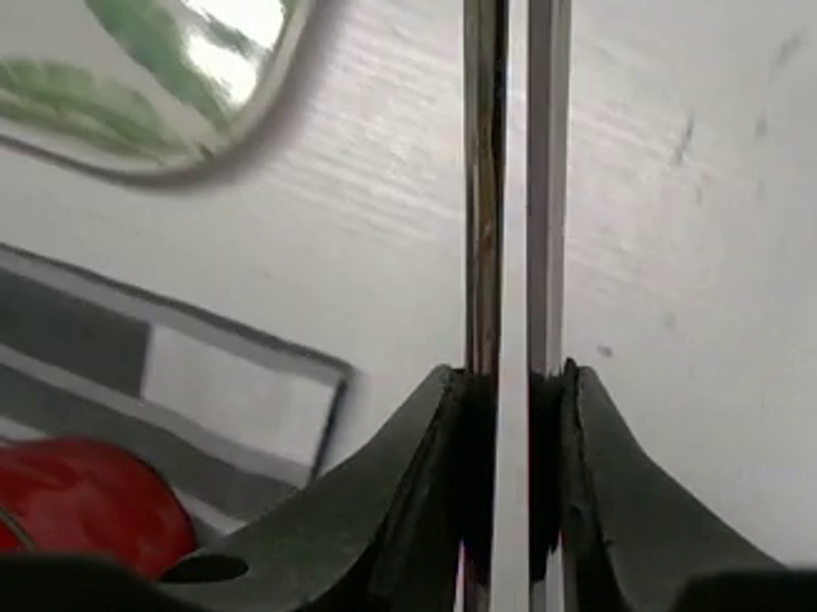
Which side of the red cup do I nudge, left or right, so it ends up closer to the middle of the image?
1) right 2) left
2

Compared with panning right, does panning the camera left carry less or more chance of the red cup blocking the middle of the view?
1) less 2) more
2

